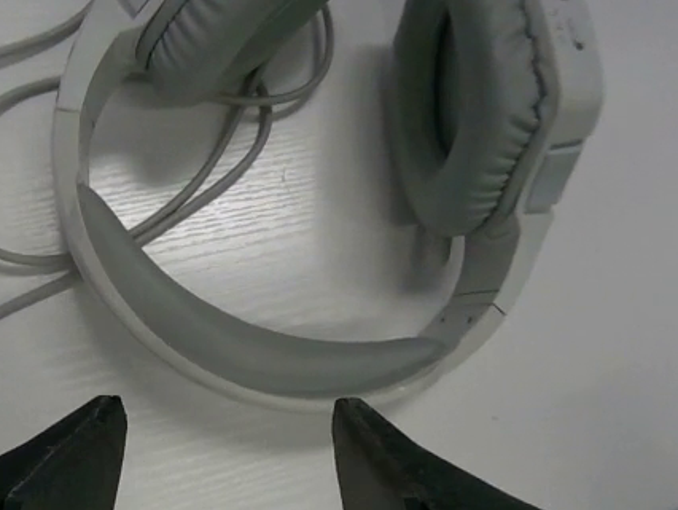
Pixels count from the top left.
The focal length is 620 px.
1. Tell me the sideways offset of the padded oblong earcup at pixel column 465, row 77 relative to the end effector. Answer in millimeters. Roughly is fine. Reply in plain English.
The TCP must translate sideways to align with the padded oblong earcup at pixel column 465, row 77, by 83 mm to the right.
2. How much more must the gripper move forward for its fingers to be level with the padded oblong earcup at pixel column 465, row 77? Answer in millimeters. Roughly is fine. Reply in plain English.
Along the gripper's pointing direction, the padded oblong earcup at pixel column 465, row 77 lies ahead of the fingertips by 129 mm.
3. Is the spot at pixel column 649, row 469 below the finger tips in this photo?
Yes.
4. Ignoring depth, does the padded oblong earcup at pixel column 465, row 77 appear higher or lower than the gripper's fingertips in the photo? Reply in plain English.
The padded oblong earcup at pixel column 465, row 77 is higher in the photo.
